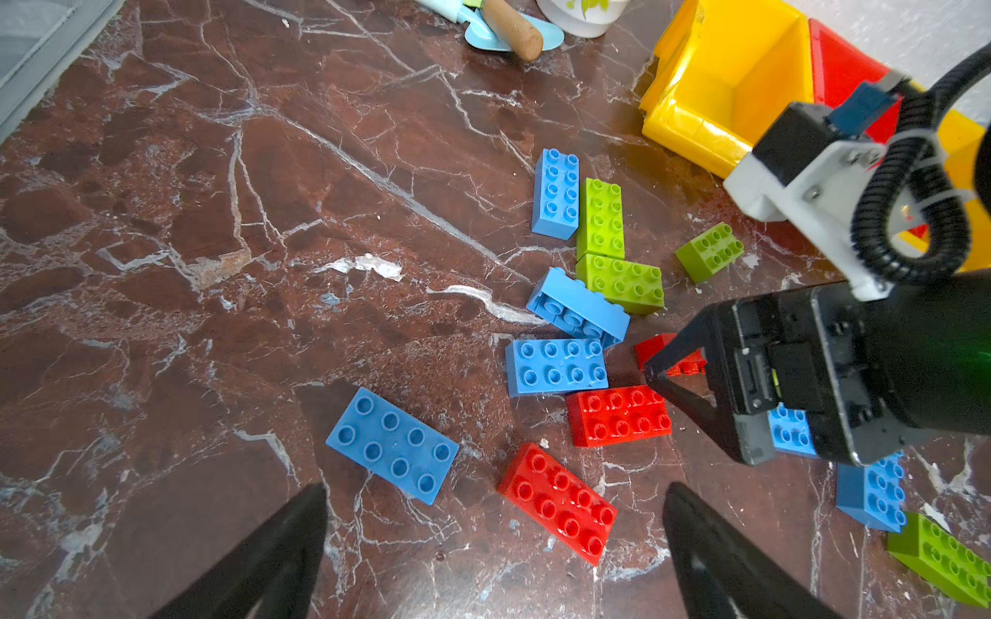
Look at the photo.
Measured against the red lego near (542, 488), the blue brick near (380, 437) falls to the left in the image.
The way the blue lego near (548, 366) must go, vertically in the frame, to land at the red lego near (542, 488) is down.
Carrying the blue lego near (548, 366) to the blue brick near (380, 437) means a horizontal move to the left in the frame.
